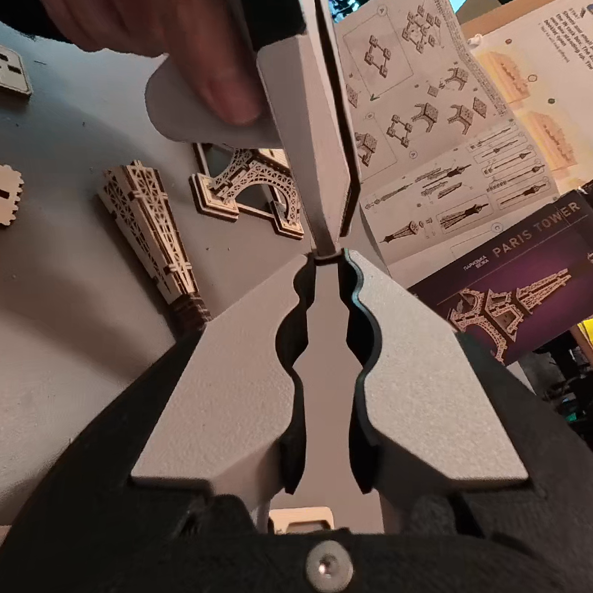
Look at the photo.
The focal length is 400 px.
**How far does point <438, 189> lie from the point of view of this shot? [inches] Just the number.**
14.1

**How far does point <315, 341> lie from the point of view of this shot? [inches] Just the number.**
9.4

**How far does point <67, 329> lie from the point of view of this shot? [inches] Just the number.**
5.7

